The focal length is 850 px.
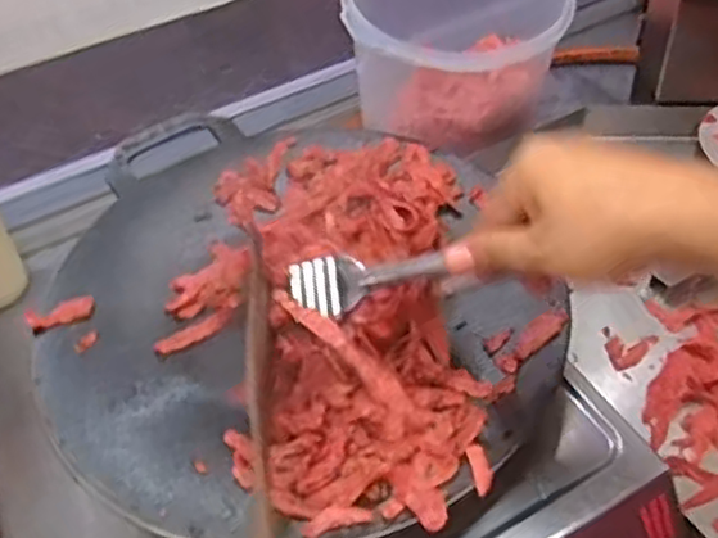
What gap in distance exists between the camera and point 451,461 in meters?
0.47

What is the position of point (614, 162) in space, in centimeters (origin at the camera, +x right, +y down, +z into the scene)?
(11.8, -4.9, 38.3)

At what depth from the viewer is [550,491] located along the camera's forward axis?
1.665 feet

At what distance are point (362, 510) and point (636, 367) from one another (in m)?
0.29

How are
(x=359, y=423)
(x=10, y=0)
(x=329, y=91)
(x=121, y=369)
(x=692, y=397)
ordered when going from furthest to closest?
(x=329, y=91)
(x=10, y=0)
(x=692, y=397)
(x=121, y=369)
(x=359, y=423)

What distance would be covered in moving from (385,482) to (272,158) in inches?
11.32

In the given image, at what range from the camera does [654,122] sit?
813mm

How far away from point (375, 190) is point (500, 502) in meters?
0.23

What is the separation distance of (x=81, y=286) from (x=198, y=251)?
8.1 cm

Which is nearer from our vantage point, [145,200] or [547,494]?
[547,494]

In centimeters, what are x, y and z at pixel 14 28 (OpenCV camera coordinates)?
(-28.6, -20.0, 71.2)

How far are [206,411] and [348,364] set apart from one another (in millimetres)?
98

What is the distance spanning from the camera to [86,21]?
737 mm

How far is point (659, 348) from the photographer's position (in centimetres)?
65.9

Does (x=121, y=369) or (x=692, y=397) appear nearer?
(x=121, y=369)

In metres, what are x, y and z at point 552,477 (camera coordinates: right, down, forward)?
(0.117, 0.125, 0.509)

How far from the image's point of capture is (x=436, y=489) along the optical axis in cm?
45.2

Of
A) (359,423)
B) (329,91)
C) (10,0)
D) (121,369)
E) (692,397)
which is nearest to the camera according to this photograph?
(359,423)

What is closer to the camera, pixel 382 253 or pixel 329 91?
pixel 382 253

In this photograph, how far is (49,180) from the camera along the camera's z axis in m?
0.87

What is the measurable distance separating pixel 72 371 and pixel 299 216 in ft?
0.59

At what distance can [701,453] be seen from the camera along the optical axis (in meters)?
0.59

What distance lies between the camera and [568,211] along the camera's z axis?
0.39 m
